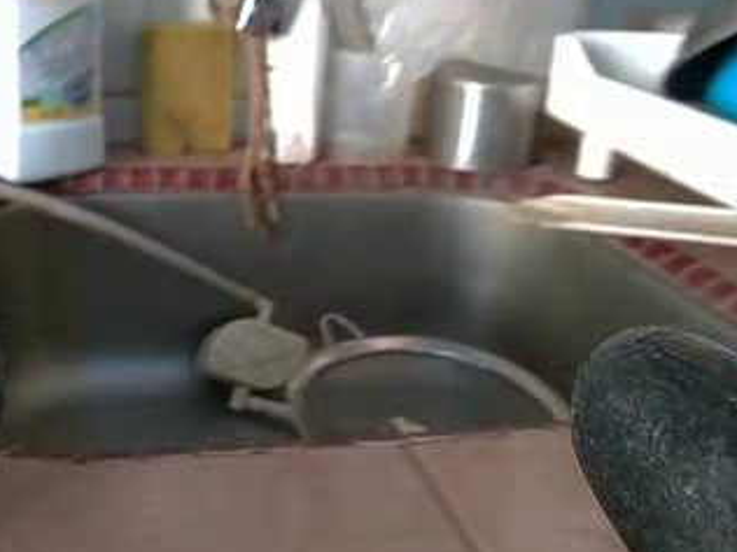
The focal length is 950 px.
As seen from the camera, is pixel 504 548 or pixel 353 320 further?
pixel 353 320

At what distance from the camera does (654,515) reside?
9.1 centimetres

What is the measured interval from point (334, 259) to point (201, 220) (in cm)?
10.3

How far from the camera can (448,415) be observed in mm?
613

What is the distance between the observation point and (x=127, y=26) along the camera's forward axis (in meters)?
0.65

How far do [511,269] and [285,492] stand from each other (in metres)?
0.39

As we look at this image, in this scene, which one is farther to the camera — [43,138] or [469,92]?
[469,92]

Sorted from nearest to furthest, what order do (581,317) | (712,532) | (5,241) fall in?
1. (712,532)
2. (5,241)
3. (581,317)

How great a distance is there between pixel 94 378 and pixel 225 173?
169mm

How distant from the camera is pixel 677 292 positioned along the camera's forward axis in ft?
1.80

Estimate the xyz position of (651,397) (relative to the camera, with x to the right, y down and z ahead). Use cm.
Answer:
(2.7, 1.2, 9.5)

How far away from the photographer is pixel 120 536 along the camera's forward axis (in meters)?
0.28

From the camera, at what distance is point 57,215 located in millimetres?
574

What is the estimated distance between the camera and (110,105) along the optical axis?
658 mm

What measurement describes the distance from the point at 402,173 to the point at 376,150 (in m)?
0.03

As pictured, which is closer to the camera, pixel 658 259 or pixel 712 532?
pixel 712 532

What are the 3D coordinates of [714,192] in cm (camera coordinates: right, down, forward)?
(18.1, -4.5, 53.3)

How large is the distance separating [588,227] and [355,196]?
0.17 m

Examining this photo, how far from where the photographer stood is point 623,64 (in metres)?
0.69

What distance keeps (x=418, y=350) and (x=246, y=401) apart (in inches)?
4.74

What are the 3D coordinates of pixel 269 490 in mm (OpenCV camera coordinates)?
(-33, 70, 306)

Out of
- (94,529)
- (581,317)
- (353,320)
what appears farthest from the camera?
(353,320)

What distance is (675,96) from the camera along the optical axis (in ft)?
2.29
